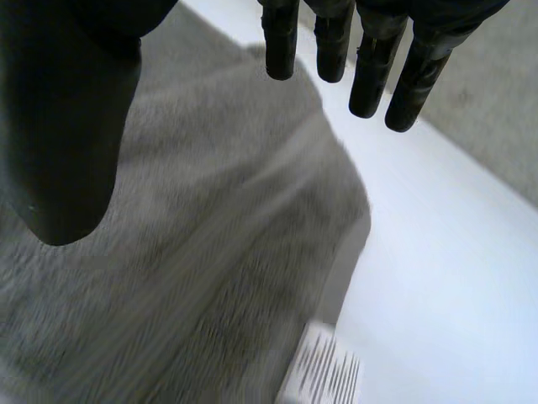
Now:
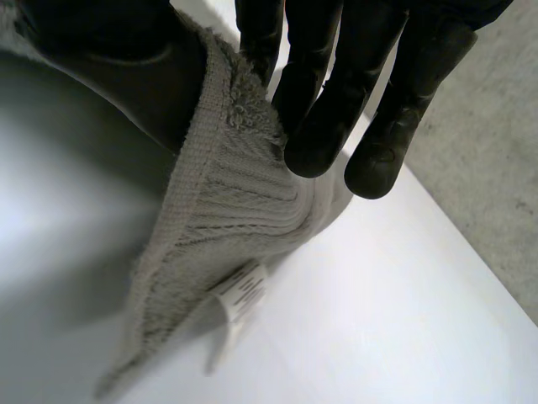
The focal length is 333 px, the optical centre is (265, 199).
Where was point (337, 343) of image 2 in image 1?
[432, 327]
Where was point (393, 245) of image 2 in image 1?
[458, 222]
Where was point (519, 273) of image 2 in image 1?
out of view
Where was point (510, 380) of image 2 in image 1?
out of view
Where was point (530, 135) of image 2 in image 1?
out of view
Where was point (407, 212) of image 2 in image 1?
[462, 186]
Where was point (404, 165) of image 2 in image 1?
[446, 139]
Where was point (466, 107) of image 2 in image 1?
[503, 67]
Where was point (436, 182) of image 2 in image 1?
[483, 149]
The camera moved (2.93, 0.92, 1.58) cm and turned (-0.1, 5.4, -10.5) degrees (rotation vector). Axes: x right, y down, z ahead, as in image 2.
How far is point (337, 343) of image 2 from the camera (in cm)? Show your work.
Match in image 1: (432, 327)
Lens distortion: small
With the camera's turn undone = (432, 327) rotated by (0.1, -5.4, 10.5) degrees = (370, 346)
Disparity in x = 370 - 337 = 33 px
Pixels from centre = 370 - 265 = 105 px
Depth = (focal length * move right - pixels from centre * move ahead) / disparity = (333 * 2.93 - 105 * 1.58) / 33 = (975.69 - 165.9) / 33 = 809.79 / 33 = 24.5 cm
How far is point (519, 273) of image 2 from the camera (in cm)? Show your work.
Match in image 1: out of view, so can't triangulate
Estimated depth ~ 58.2 cm
